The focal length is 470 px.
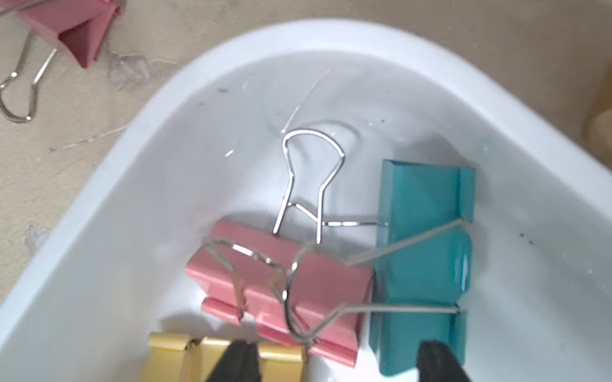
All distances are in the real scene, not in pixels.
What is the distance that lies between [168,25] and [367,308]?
11.4 centimetres

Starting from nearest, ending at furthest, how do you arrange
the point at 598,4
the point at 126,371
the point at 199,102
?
the point at 199,102
the point at 598,4
the point at 126,371

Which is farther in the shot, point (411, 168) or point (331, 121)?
point (331, 121)

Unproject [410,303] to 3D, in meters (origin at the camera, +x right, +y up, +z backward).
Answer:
(0.028, -0.026, -0.129)

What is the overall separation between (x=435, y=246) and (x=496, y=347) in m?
0.038

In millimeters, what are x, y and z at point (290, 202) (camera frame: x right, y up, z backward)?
(-4, -2, -155)

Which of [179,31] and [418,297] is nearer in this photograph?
[418,297]

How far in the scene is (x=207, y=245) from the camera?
5.81 inches

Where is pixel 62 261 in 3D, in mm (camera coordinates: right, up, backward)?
(-50, -13, -106)

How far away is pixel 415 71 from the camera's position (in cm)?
8.1

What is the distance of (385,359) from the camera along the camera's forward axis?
0.133 m

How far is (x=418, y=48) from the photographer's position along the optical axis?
81mm

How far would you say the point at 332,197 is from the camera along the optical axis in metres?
0.153

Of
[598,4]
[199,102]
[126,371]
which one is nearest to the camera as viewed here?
[199,102]

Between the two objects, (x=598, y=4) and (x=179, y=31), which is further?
(x=179, y=31)

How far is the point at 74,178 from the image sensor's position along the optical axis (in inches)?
7.26

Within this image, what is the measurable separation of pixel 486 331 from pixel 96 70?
0.158m

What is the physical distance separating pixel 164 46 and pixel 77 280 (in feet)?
0.285

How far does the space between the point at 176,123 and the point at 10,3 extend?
11.2 centimetres

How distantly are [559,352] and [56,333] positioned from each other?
131 millimetres

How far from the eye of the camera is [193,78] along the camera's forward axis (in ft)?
0.308

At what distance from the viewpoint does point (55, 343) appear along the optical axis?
0.124 meters

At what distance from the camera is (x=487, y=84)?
78mm
